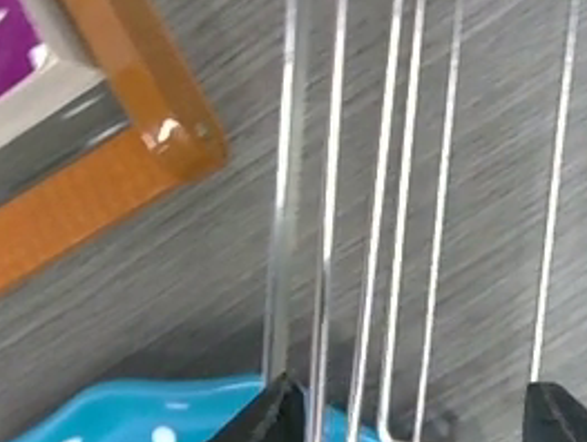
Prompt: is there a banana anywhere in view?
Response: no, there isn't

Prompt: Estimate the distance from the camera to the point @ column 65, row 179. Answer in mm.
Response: 257

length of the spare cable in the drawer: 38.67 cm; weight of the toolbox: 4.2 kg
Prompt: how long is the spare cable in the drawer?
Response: the spare cable is 38.67 cm long.

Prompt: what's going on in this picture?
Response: several thin shiny metal rods run over a grey streaky surface, with an orange-brown frame-like corner at the upper left, a blue item with white spots at the bottom and black gripper tips at the lower edge.

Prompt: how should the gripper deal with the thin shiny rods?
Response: close on them gently and avoid pulling sideways, since thin rods like these could bend.

